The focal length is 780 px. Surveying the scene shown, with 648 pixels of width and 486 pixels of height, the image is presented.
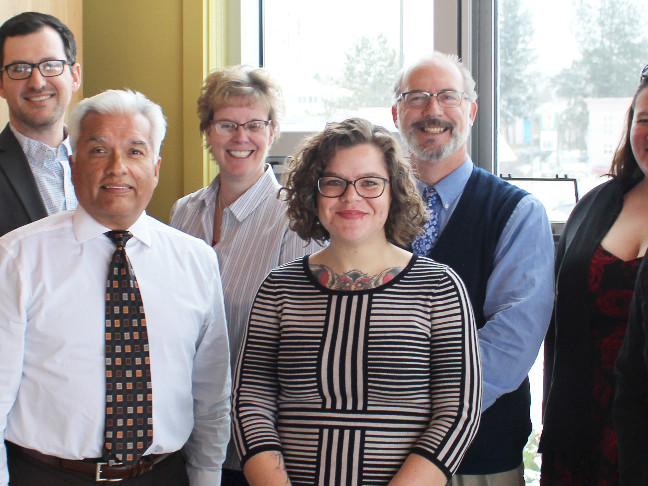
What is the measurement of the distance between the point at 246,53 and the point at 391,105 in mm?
686

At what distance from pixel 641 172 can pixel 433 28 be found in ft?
3.54

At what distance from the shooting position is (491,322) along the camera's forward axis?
6.16 feet

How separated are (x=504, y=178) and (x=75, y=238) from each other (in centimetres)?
168

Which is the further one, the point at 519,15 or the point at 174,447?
the point at 519,15

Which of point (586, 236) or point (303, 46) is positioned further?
point (303, 46)

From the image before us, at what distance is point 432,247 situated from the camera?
6.64 ft

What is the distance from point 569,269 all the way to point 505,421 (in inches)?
16.7

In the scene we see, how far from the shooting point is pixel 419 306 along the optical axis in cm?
164

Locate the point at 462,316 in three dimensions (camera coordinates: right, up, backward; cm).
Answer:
(29, -16, -165)

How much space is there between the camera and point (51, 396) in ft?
5.62

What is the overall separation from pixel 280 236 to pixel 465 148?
21.9 inches

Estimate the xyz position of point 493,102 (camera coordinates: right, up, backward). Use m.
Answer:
(0.62, 0.51, -2.87)

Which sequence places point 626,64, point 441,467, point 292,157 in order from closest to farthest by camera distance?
point 441,467
point 292,157
point 626,64

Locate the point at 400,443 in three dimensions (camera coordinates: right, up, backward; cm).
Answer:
(16, -41, -159)

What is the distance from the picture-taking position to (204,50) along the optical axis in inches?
114

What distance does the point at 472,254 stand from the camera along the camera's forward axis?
78.2 inches

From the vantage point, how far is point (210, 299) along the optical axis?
192cm

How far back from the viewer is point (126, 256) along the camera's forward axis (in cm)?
181

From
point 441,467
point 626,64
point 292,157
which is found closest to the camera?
point 441,467

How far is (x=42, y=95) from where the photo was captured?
2.26m

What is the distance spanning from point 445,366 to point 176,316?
646 mm
